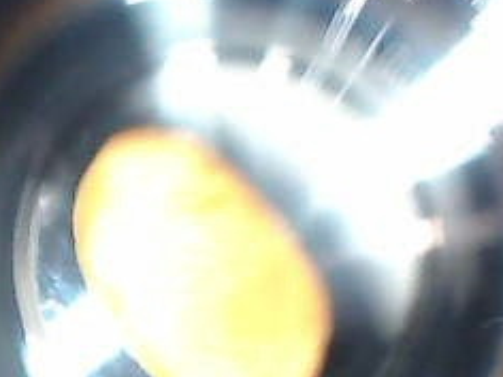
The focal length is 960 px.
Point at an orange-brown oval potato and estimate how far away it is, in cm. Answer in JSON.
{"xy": [212, 286], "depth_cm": 26.9}
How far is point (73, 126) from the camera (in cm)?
33.1
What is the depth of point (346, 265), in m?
0.325
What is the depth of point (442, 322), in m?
0.322
